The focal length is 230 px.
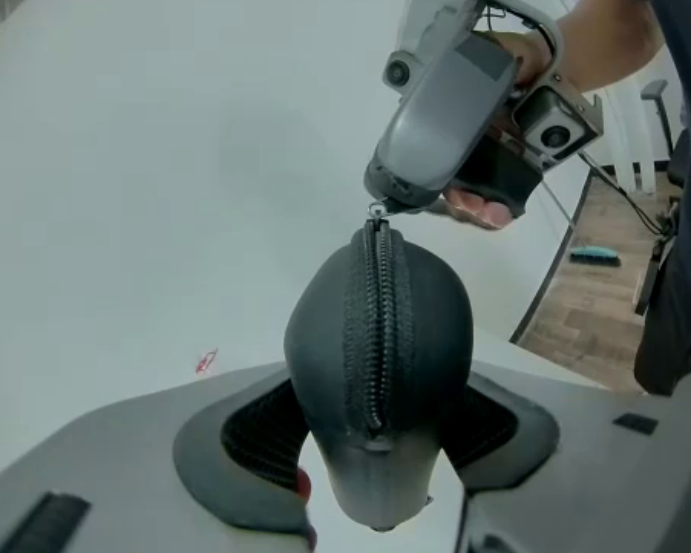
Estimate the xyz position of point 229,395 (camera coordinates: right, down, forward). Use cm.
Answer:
(-4.2, 4.3, 7.7)

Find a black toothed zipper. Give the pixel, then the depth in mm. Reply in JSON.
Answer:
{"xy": [374, 330], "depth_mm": 71}

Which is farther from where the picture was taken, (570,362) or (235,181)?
(570,362)

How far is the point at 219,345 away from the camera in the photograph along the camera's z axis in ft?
1.836

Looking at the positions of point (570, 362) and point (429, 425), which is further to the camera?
point (570, 362)

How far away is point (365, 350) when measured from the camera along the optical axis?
7.2 centimetres

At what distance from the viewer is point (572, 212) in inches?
34.43

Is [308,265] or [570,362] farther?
[570,362]

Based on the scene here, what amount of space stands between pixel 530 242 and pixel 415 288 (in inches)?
41.68

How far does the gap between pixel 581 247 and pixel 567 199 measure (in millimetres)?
284

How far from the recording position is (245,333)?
1.886 feet

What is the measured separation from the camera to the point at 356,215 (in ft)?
1.970

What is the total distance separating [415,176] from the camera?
6.1cm

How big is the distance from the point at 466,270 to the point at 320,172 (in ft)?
1.797

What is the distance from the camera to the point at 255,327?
22.82 inches

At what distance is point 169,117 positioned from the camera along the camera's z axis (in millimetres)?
410

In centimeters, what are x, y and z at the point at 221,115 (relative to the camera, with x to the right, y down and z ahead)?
(-30.9, -37.5, 44.7)

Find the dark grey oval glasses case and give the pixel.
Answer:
(420,313)

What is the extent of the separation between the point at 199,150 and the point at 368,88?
0.484 meters
